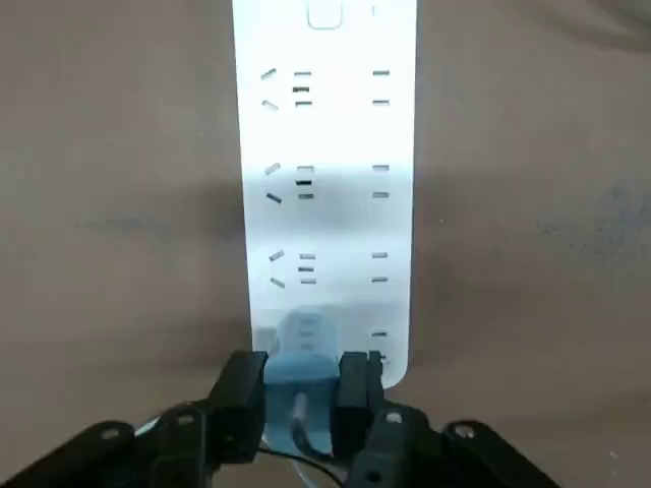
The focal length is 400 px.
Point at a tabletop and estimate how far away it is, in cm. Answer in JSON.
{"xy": [122, 254], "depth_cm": 20.8}
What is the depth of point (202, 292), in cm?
21.4
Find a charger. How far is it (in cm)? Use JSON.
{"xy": [303, 382], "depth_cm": 12.8}
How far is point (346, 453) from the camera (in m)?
0.117
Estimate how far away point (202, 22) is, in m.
0.185
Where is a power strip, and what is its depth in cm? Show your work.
Pixel: (330, 223)
Endpoints: (243, 194), (412, 194)
Size in pixels = 412 − 243 = 169 px
Real size ≈ 7.8 cm
Depth = focal length × real size / size in pixels = 400 × 7.8 / 169 = 18.5 cm
